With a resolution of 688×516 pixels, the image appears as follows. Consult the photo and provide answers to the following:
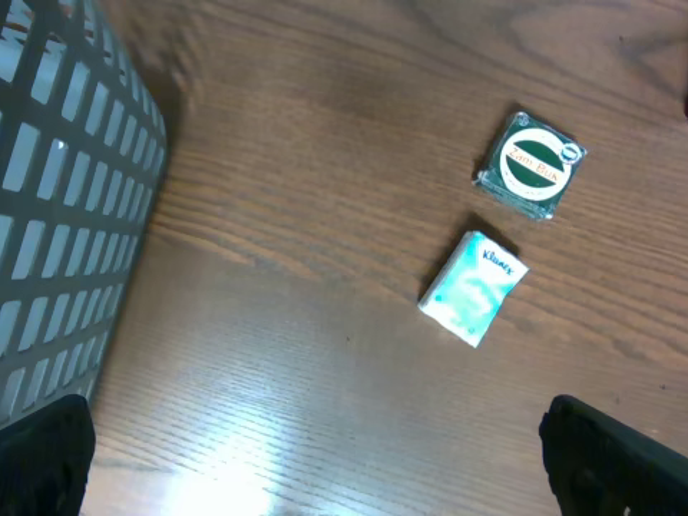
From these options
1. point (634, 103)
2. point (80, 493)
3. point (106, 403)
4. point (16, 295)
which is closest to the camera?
point (80, 493)

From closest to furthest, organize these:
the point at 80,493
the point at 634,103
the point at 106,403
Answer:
the point at 80,493, the point at 106,403, the point at 634,103

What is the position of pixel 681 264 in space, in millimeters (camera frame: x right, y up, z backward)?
(275, -5, -395)

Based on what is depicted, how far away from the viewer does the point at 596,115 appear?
0.398 meters

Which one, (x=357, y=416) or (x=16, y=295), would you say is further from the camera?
(x=357, y=416)

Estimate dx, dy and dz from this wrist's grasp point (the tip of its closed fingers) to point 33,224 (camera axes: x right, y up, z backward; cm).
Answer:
(-13.0, 4.9, -10.1)

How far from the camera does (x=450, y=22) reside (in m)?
0.396

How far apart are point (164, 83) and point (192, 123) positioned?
4.3 cm

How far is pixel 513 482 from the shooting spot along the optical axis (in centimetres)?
38.2

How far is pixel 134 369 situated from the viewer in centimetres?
37.1

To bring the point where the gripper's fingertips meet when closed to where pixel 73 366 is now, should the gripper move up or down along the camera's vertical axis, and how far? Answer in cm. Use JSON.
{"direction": "down", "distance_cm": 3.6}

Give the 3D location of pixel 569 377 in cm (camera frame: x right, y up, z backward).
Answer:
(18.2, -9.7, -38.7)

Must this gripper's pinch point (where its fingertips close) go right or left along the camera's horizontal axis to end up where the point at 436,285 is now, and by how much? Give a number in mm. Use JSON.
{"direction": "right", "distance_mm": 77}

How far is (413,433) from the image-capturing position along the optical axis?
1.245ft

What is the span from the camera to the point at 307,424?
376 mm

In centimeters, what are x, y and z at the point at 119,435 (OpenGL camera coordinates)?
(-18.4, -14.5, -36.8)

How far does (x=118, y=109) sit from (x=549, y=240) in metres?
0.332

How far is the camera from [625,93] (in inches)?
15.73

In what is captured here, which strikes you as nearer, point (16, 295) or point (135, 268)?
point (16, 295)

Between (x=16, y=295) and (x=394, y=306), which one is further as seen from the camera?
(x=394, y=306)

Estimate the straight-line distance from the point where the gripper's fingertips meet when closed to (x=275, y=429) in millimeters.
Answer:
302

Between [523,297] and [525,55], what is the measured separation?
0.202 metres

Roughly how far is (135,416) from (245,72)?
0.984ft

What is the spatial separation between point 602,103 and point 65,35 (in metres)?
0.395

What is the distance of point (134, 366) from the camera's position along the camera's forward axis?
0.371 m

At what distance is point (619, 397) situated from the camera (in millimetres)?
388

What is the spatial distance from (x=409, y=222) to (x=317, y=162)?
9.0 cm
